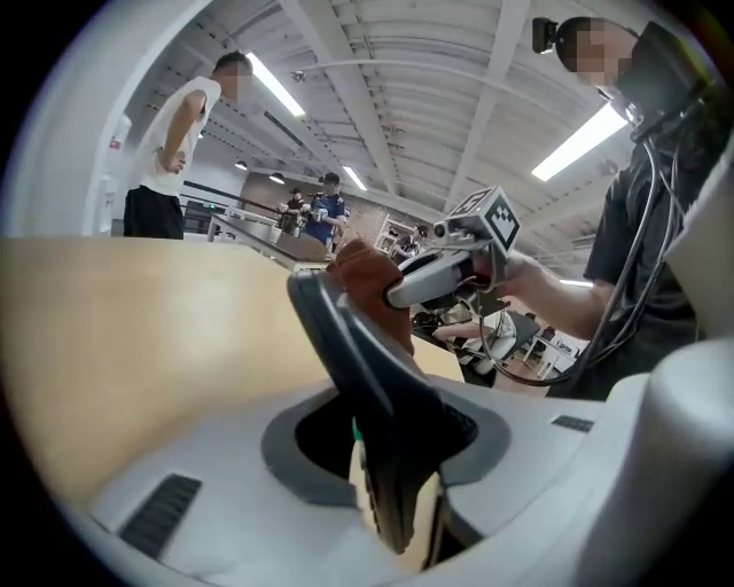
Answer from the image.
In this picture, how far from the camera is the spot at (x=465, y=140) (meters)?
Answer: 1.87 m.
Tell me the distance from the viewpoint to the spot at (x=380, y=268). Measure in meters.
Answer: 0.17 m.
So how far away from us is the spot at (x=360, y=143) in this picture (meters)?
Answer: 2.91 m.
Looking at this photo, what's the depth of the spot at (x=361, y=166) (meters)?
Answer: 3.95 m.
Of the spot at (x=332, y=133) and the spot at (x=431, y=357), which one is farther from the camera?
Answer: The spot at (x=332, y=133).
From this vantage point, how far off is the spot at (x=359, y=227) (meters)?
Answer: 4.35 m.
Between the spot at (x=360, y=143) and the spot at (x=380, y=268), how far is it (meters)?
Answer: 4.04 m.
